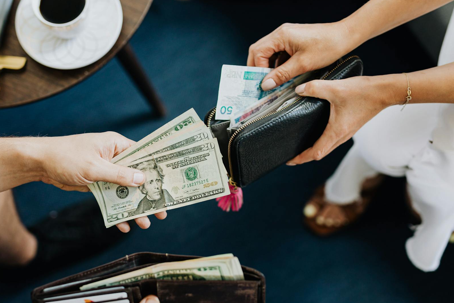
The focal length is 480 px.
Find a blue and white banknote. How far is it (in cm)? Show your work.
Location: (241, 89)
Edges: (216, 104), (271, 69)
Size in pixels = √((271 - 216)² + (104 - 69)²) = 65 px
Physical size ≈ 8.0 cm
Distance from the camera = focal length × physical size / size in pixels = 480 × 8.0 / 65 = 59.1 cm
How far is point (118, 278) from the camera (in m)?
0.550
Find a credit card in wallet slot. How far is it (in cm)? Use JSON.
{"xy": [85, 300], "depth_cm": 54.4}
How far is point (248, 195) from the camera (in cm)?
90.7
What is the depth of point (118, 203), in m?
0.615
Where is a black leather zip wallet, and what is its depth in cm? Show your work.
Location: (277, 129)
Edges: (226, 167), (361, 70)
Size in pixels = √((361 - 226)² + (167 - 70)²) = 166 px
Physical size ≈ 19.8 cm
Distance from the camera = focal length × physical size / size in pixels = 480 × 19.8 / 166 = 57.3 cm
